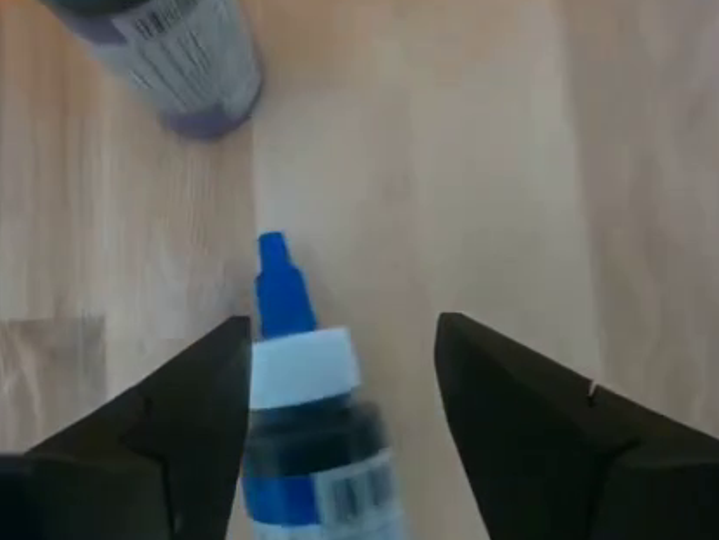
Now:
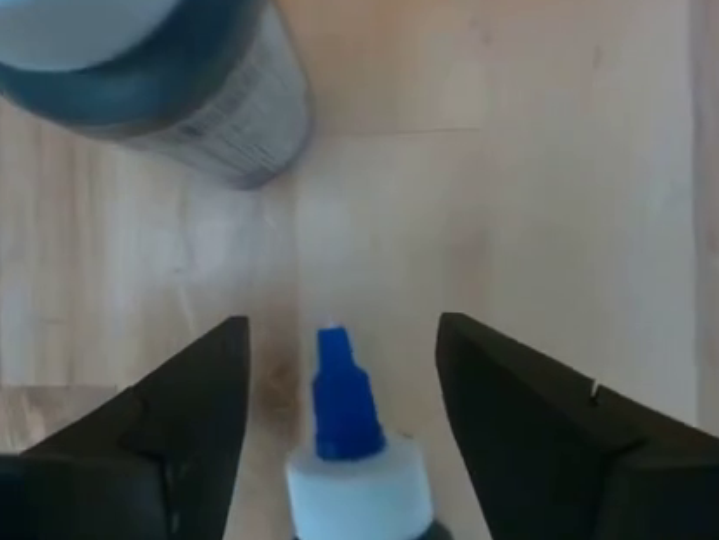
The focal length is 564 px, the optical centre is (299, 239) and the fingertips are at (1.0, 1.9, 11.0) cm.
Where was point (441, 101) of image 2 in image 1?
[368, 79]
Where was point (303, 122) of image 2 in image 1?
[252, 70]
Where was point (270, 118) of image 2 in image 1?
[219, 42]
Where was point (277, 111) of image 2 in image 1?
[225, 39]
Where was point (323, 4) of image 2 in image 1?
out of view
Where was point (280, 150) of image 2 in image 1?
[234, 87]
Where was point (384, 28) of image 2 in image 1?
[320, 13]
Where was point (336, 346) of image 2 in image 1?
[274, 247]
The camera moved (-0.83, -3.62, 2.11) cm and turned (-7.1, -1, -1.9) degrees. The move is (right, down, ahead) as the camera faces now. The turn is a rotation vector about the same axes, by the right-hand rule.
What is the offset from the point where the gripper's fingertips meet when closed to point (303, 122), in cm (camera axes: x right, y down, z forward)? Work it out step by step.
In image 1: (252, 70)
Lens distortion: small
With the camera's turn undone = (252, 70) rotated by (7.1, 1, 1.9) degrees = (267, -11)
Shift in y = -11 − 122 = -133 px
Pixels from centre = -11 − 239 = -250 px
Depth = (focal length × move down − pixels from centre × move ahead) / shift = (564 × (-3.62) − (-250) × 2.11) / (-133) = (-2041.68 − (-527.5)) / (-133) = -1514.18 / (-133) = 11.4 cm
Right of the camera = (x − centre x) × depth / focal length = (303 − 299) × 11.4 / 564 = 0.1 cm
Down from the camera = (y − centre y) × depth / focal length = (122 − 239) × 11.4 / 564 = -2.4 cm
From the fingertips = (right, down, depth) − fingertips = (0.1, -2.4, 11.4) − (1.0, 1.9, 11.0) = (-0.9, -4.3, 0.4) cm
Between the fingers? no
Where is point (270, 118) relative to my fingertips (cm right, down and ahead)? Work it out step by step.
In image 1: (219, 42)
Lens distortion: small
With the camera's turn undone = (219, 42) rotated by (7.1, 1, 1.9) degrees = (233, -42)
Shift in y = -42 − 118 = -160 px
Pixels from centre = -42 − 239 = -281 px
Depth = (focal length × move down − pixels from centre × move ahead) / shift = (564 × (-3.62) − (-281) × 2.11) / (-160) = (-2041.68 − (-592.91)) / (-160) = -1448.77 / (-160) = 9.1 cm
Right of the camera = (x − centre x) × depth / focal length = (270 − 299) × 9.1 / 564 = -0.5 cm
Down from the camera = (y − centre y) × depth / focal length = (118 − 239) × 9.1 / 564 = -2.0 cm
From the fingertips = (right, down, depth) − fingertips = (-0.5, -2.0, 9.1) − (1.0, 1.9, 11.0) = (-1.5, -3.9, -1.9) cm
Between the fingers? no
